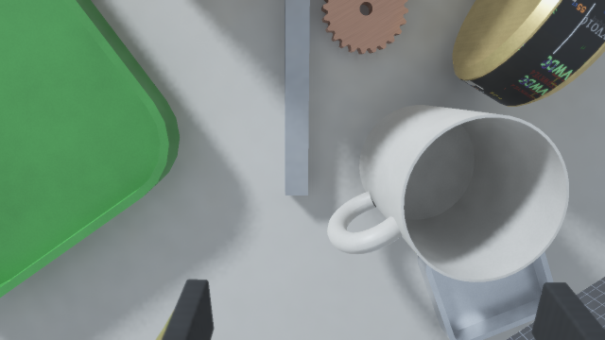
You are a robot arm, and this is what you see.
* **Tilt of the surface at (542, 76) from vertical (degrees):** 43
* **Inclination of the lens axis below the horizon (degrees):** 78
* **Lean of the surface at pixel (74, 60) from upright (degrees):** 90
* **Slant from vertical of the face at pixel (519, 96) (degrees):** 20
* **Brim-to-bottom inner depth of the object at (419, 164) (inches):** 3.3
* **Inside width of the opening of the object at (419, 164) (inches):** 2.7
